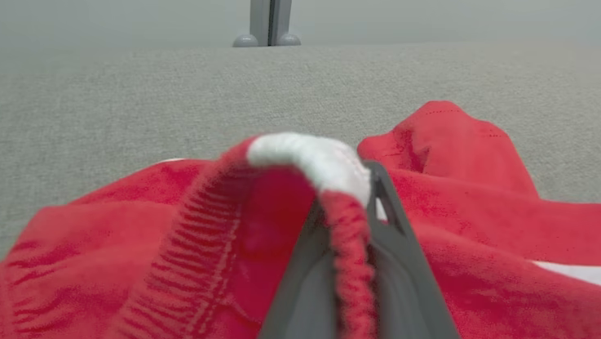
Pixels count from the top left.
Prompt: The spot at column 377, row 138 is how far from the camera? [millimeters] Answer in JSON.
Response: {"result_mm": 225}

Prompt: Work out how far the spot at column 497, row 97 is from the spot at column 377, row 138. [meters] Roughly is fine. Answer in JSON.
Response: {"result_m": 0.14}

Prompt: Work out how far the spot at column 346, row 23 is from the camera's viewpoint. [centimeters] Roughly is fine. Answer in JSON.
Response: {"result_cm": 66}

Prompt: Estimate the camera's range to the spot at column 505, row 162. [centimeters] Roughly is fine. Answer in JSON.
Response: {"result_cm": 21}

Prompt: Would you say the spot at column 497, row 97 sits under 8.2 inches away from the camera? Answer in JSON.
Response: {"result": false}

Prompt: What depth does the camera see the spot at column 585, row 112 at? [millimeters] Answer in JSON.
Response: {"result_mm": 293}

